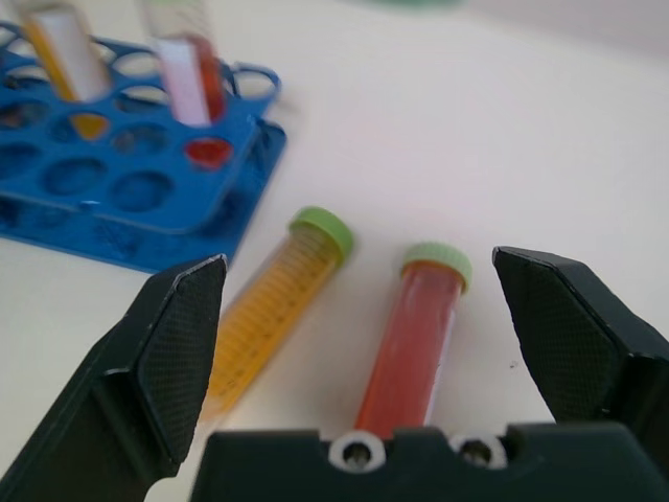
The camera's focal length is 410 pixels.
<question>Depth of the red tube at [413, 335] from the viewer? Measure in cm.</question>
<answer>17.1cm, roughly.</answer>
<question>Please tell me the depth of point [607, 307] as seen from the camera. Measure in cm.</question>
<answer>About 6.8cm from the camera.</answer>
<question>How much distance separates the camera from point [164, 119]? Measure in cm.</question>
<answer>21.7cm, roughly.</answer>
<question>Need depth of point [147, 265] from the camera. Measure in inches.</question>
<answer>Somewhere near 8.2in.</answer>
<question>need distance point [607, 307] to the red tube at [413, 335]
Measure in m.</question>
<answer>About 0.107m apart.</answer>
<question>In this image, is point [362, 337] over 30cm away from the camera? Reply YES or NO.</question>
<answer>NO.</answer>
